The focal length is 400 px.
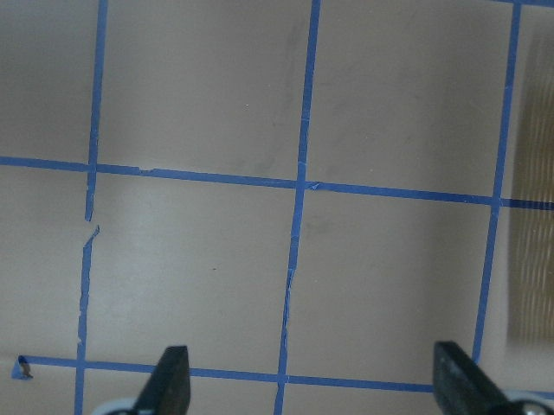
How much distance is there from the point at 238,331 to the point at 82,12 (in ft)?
1.35

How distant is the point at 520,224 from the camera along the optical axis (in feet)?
1.58

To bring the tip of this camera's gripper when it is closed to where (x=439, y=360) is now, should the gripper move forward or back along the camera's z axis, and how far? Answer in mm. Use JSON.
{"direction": "back", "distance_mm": 20}

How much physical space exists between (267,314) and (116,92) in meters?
0.31

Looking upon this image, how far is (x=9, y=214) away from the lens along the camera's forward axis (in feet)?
1.53

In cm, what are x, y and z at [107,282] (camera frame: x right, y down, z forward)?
(-20.2, 8.7, 47.6)

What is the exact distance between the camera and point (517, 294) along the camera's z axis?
1.608 ft

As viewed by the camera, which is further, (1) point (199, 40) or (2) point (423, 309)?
(2) point (423, 309)

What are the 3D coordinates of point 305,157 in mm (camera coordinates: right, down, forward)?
(33, -60, 471)

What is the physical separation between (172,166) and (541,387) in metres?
0.53

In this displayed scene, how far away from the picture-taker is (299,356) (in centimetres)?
49.1

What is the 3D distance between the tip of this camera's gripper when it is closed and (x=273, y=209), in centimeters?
32.0

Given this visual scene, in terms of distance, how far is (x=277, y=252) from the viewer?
479 mm

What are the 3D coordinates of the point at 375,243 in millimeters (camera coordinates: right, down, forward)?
(116, 41, 481)

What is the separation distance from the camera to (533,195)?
0.48 meters

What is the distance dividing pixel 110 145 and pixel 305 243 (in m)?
0.25

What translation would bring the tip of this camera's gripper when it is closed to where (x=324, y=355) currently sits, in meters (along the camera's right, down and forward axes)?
(0.044, 0.122, 0.331)

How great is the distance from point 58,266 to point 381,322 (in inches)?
15.40

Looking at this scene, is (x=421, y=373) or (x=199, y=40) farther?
(x=421, y=373)

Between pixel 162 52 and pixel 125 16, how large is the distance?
0.187 feet

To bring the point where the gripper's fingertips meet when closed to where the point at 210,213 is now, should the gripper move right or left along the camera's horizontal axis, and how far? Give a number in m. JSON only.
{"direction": "left", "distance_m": 0.092}

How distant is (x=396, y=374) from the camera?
0.50 metres

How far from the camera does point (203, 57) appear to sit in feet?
1.50

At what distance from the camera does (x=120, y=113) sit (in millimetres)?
462
